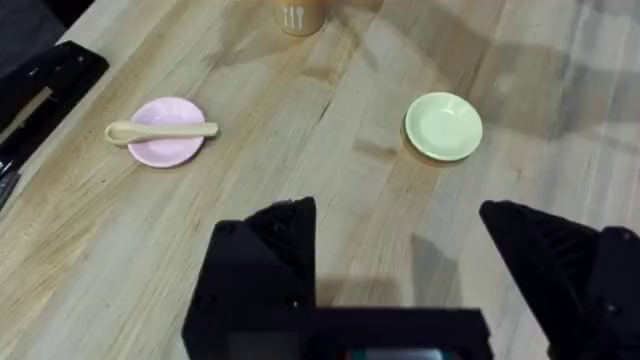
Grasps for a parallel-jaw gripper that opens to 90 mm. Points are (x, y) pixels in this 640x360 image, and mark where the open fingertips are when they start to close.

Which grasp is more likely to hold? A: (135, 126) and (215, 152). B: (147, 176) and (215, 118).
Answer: B

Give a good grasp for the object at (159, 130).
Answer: [[129, 158], [205, 109]]

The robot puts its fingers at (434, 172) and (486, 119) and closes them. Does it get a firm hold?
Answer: No

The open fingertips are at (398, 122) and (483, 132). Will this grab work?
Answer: Yes

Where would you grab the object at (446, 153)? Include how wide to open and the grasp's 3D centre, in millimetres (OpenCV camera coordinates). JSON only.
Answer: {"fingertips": [[404, 107], [478, 152]], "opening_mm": 90, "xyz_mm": [130, -57, 385]}

